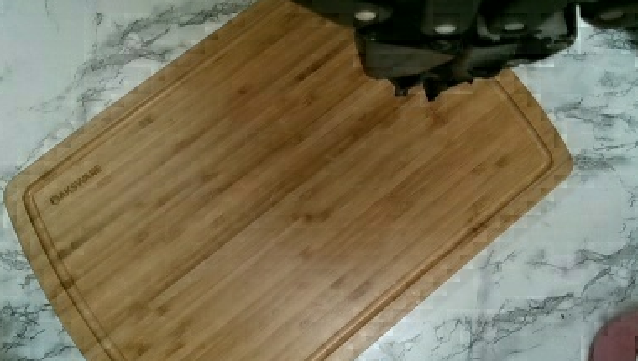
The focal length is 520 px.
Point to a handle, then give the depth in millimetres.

Not in frame.

Point to the bamboo cutting board.

x=291, y=205

